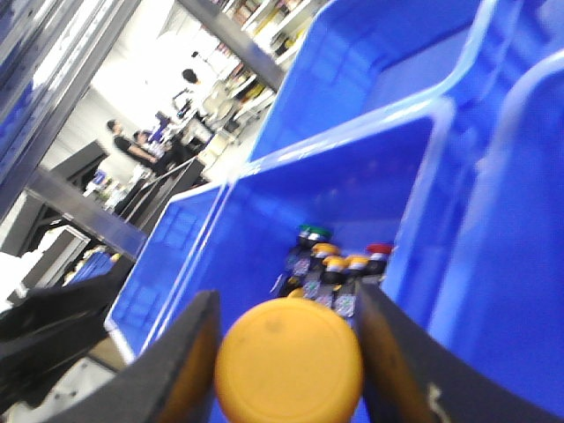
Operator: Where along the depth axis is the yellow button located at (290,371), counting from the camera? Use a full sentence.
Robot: The distance between the lens and the yellow button located at (290,371) is 97 mm.
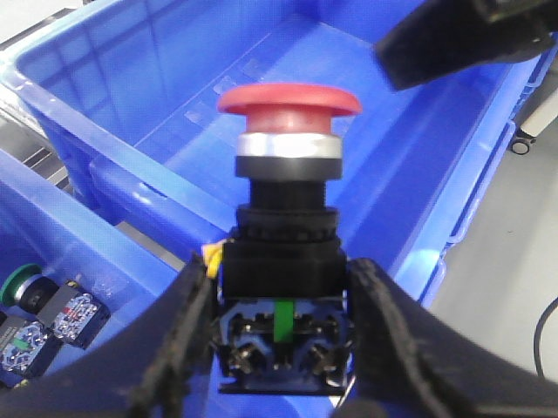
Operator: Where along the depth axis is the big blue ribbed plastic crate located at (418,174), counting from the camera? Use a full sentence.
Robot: The distance between the lens and the big blue ribbed plastic crate located at (418,174) is 467 mm.
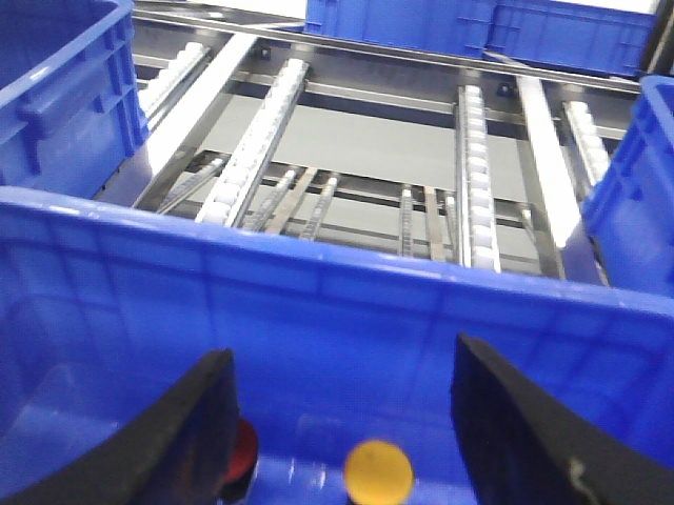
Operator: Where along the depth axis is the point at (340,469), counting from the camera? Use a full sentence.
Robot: The distance between the lens and the point at (340,469) is 356 mm.
